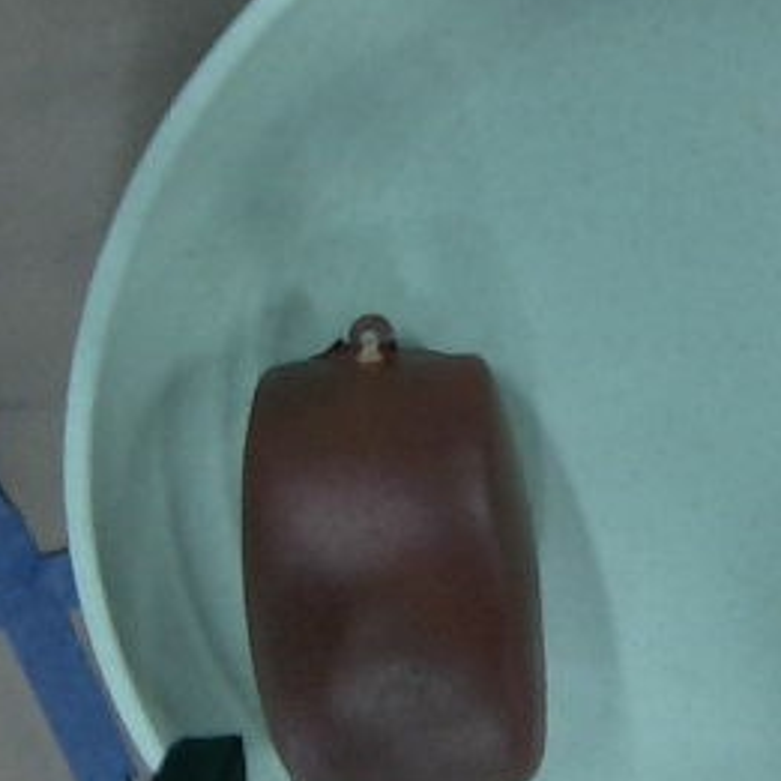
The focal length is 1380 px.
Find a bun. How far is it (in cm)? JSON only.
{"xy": [390, 582], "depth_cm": 16.9}
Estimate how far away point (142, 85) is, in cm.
18.6
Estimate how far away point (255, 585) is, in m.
0.17
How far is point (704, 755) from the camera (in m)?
0.23
